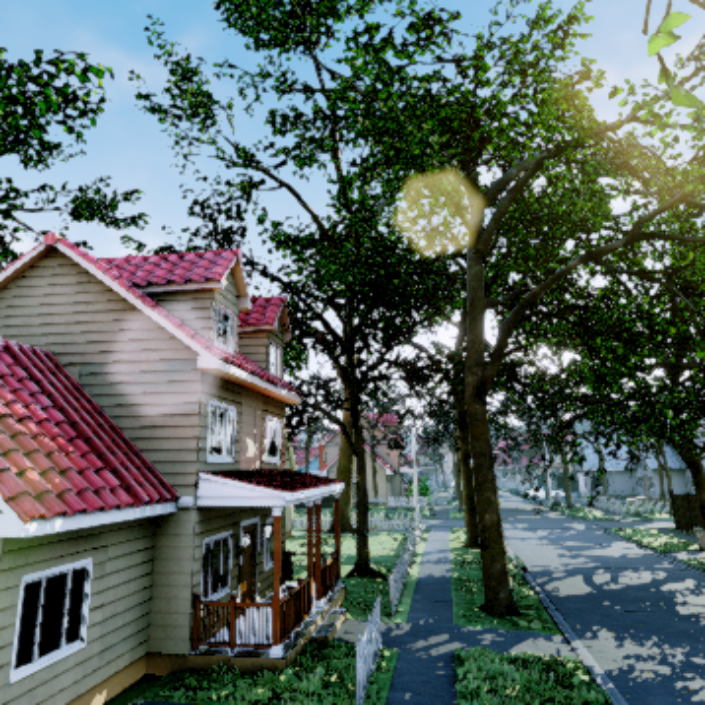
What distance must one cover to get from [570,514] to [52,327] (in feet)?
166

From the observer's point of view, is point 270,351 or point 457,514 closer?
point 270,351

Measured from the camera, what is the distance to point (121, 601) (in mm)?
12486

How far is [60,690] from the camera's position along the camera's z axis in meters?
10.5

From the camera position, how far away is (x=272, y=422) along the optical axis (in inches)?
810

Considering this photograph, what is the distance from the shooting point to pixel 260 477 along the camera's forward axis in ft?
52.2

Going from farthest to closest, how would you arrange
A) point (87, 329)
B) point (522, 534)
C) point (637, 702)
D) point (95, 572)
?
1. point (522, 534)
2. point (87, 329)
3. point (637, 702)
4. point (95, 572)

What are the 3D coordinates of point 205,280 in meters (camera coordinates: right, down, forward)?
(-3.60, -1.81, 15.04)

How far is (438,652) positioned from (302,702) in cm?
446

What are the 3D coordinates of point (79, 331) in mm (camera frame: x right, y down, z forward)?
(-6609, -565, 14937)

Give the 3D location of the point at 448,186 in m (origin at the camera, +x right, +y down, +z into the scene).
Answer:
(2.59, -4.66, 17.05)

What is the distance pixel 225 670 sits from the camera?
13.2 m

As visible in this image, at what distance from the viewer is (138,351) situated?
14.7m

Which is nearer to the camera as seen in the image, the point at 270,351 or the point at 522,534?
the point at 270,351

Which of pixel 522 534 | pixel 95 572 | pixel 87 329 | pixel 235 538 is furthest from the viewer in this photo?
pixel 522 534

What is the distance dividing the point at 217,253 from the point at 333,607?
10.5 metres

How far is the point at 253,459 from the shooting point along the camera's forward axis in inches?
715

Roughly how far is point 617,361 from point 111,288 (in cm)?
1584

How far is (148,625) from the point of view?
13.6 metres

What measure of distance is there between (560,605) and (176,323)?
14995 mm

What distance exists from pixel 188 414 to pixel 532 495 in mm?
72004

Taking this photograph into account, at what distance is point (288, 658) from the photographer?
13496 millimetres
